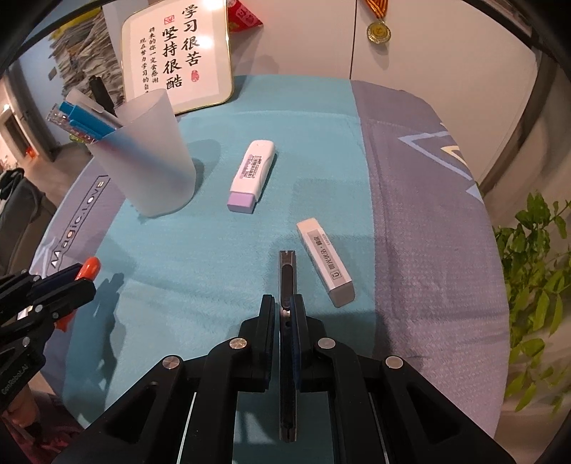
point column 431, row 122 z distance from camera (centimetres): 24.8
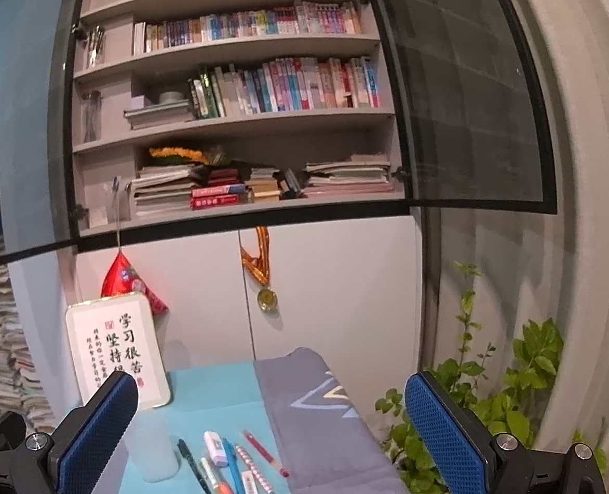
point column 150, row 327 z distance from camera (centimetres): 57.9
